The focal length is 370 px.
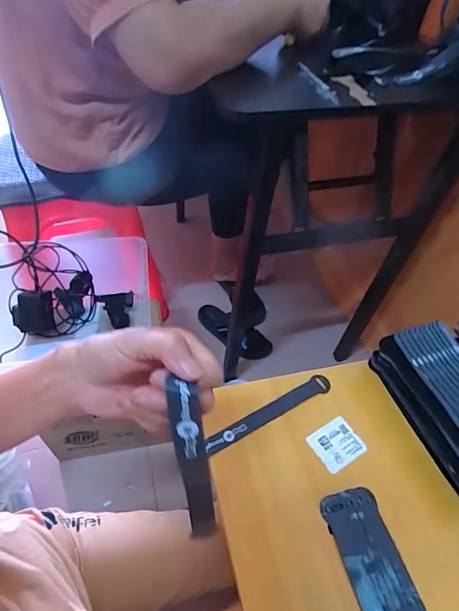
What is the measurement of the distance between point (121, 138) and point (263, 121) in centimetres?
26.7

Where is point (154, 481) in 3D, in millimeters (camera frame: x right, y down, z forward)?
(-178, 417, 866)

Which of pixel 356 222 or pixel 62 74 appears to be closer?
pixel 62 74

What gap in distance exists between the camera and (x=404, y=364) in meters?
0.476

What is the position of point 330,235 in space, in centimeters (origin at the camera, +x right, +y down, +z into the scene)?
(20.1, -13.8, 76.0)

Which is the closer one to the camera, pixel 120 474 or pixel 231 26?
pixel 231 26

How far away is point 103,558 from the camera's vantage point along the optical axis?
1.409ft

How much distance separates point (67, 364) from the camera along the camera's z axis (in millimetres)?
256

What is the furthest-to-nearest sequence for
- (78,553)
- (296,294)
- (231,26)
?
(296,294) → (231,26) → (78,553)

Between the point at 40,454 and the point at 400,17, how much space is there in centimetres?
120.3

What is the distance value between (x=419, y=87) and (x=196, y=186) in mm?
442

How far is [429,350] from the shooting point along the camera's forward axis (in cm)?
46.8

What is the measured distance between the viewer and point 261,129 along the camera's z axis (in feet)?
2.166

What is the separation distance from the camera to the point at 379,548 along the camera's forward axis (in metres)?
0.384

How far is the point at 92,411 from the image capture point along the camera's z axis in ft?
0.828

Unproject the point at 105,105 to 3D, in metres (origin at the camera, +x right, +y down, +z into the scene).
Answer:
(-0.215, -0.342, 0.642)

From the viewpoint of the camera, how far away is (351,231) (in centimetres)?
77.0

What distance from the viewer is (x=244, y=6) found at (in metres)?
0.565

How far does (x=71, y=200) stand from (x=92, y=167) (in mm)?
119

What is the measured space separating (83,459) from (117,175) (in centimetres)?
67.0

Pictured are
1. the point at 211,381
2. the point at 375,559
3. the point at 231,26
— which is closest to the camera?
the point at 211,381

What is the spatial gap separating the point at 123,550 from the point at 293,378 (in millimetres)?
299

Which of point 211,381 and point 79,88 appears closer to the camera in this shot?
point 211,381
